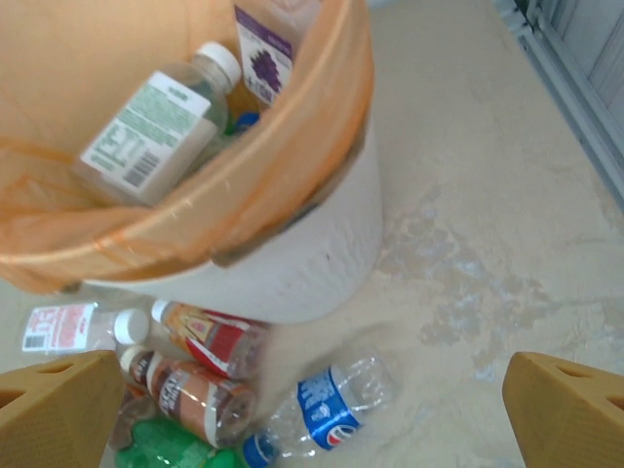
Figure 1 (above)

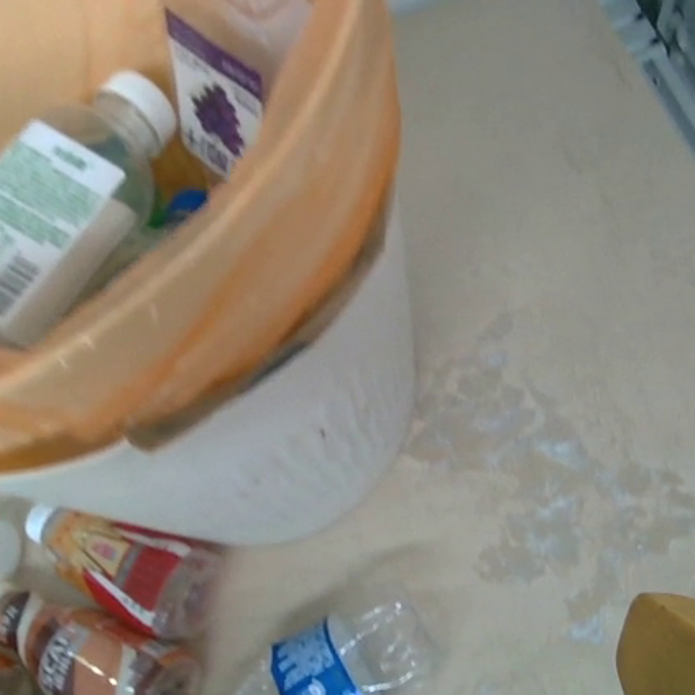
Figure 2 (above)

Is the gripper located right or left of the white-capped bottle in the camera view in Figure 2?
right
